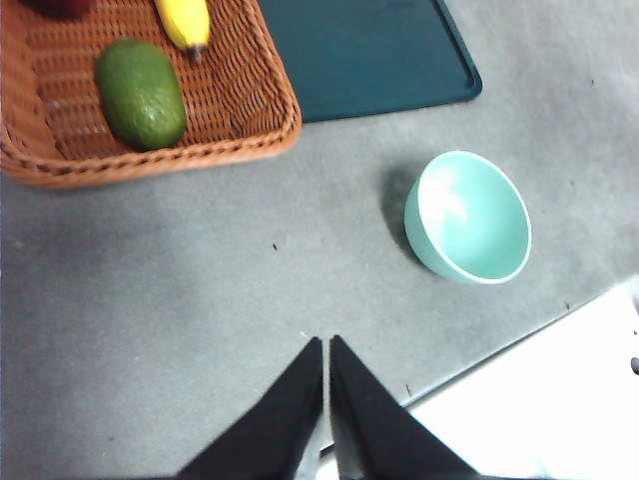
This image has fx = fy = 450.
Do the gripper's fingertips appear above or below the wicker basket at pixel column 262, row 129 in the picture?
below

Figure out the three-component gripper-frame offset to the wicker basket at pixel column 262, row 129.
0.050 meters left; 0.030 meters up; 0.246 meters forward

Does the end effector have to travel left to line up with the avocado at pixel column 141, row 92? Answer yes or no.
yes

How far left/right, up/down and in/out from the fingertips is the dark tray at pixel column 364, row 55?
0.038 meters right; 0.086 meters up; 0.404 meters forward

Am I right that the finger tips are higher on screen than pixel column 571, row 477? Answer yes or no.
yes

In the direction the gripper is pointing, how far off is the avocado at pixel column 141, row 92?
~0.201 meters

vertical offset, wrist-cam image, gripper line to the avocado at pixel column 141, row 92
0.058 meters up

